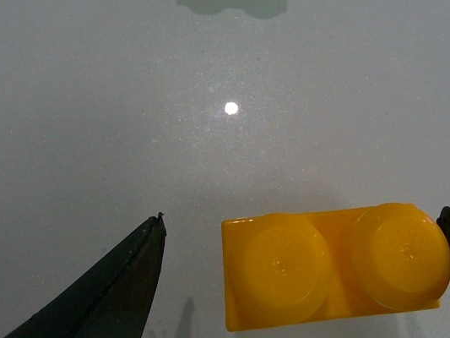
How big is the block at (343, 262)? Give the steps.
Actual size ≈ 5.7 cm
Edges: (224, 276), (449, 250)
Apparent size = √((449 - 224)² + (276 - 250)²) = 226 px
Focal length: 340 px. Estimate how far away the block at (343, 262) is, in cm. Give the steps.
Distance = focal length × actual size / apparent size = 340 × 5.7 / 226 = 8.6 cm
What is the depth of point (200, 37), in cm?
18.4
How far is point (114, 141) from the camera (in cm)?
16.0
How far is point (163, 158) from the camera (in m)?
0.157
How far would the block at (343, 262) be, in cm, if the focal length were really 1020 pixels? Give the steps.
Distance = focal length × actual size / apparent size = 1020 × 5.7 / 226 = 25.7 cm
